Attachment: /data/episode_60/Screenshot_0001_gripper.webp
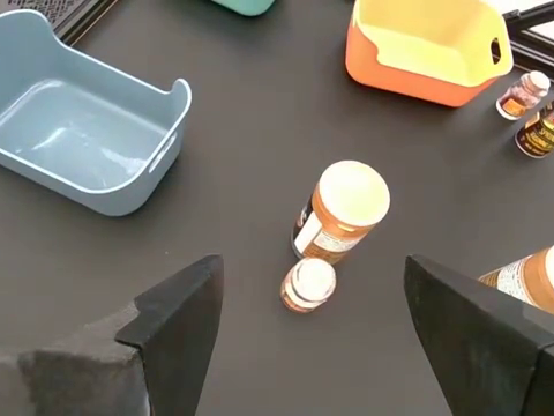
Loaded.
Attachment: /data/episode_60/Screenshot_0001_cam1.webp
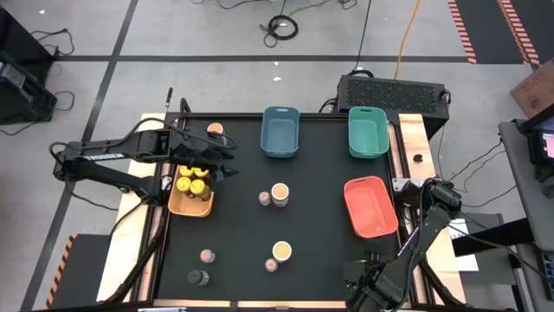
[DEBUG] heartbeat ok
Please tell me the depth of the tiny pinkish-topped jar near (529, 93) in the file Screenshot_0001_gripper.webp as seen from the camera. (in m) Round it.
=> 0.50 metres.
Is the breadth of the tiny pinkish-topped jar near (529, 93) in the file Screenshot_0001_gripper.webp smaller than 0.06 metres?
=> Yes.
